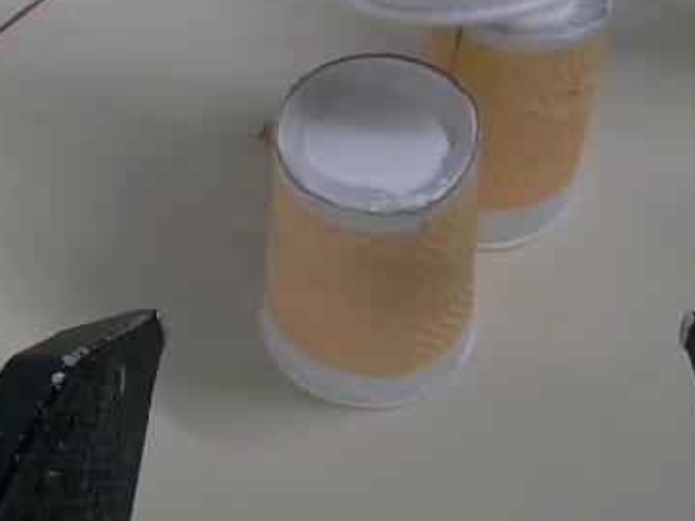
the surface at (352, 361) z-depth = 206 mm.
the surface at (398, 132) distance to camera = 178 mm.
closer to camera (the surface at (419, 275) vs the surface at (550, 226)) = The surface at (419, 275).
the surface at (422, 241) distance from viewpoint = 176 mm.
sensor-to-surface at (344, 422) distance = 224 mm.
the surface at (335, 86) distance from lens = 185 mm.
